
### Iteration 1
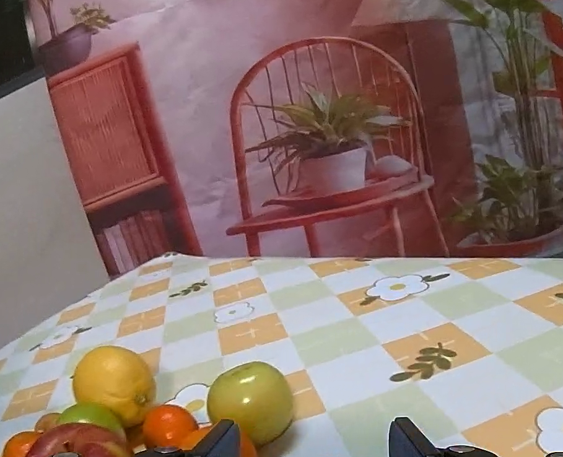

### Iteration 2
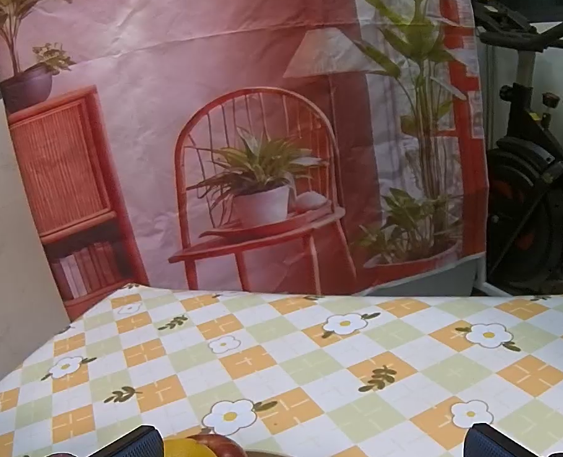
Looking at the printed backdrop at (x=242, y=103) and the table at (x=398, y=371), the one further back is the printed backdrop.
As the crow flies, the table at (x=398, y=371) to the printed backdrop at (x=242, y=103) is seven hundred eighty-seven millimetres.
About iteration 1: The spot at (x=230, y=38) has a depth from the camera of eight hundred ninety-eight millimetres.
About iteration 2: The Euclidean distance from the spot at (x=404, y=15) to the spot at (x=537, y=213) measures seven hundred fourteen millimetres.
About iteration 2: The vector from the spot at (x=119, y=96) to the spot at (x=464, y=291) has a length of one thousand one hundred eighty-seven millimetres.
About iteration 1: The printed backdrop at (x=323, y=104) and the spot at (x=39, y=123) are seven hundred ninety-six millimetres apart.
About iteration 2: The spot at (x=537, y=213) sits one thousand two hundred seventy-nine millimetres from the camera.
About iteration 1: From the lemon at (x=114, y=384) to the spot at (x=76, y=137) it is seven hundred sixty-one millimetres.
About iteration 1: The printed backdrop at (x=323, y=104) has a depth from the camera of nine hundred forty-nine millimetres.
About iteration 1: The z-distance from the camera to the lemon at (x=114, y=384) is two hundred sixty-eight millimetres.
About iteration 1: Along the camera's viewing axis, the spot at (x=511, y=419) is two hundred millimetres out.
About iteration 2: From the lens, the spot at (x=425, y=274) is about one thousand three hundred sixty-one millimetres away.
